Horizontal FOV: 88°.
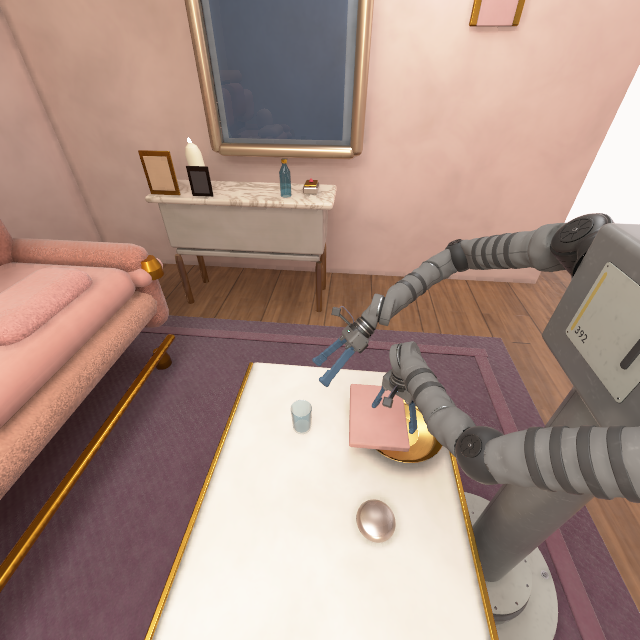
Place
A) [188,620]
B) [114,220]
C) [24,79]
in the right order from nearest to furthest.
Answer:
[188,620]
[24,79]
[114,220]

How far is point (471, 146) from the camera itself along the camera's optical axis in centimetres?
230.2

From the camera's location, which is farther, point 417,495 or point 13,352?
point 13,352

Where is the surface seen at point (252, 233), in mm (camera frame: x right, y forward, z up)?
(-455, 2208, 584)

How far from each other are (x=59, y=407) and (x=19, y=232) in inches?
72.05

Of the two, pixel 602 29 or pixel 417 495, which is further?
pixel 602 29

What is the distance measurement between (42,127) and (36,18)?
0.649 m

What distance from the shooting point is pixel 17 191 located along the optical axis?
7.484 ft

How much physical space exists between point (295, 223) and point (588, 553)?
2.140 metres

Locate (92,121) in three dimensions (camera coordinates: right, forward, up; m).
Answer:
(-1.707, 2.456, 1.490)

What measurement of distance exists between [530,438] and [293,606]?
2.402 feet

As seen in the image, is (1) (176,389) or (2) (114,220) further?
(2) (114,220)

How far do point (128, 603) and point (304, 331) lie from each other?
5.269 feet

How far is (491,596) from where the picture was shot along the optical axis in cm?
107.9

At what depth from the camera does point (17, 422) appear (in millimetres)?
1118

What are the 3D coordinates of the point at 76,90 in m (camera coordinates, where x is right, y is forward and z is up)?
(-1.742, 2.342, 1.642)

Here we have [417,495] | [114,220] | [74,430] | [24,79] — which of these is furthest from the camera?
[114,220]

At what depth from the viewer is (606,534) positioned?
1.347m

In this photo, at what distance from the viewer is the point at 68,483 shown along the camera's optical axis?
1.272 meters

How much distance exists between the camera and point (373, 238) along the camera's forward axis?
9.158 feet

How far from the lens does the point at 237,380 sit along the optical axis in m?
1.980

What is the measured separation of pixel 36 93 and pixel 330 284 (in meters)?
2.572

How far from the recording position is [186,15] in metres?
2.030
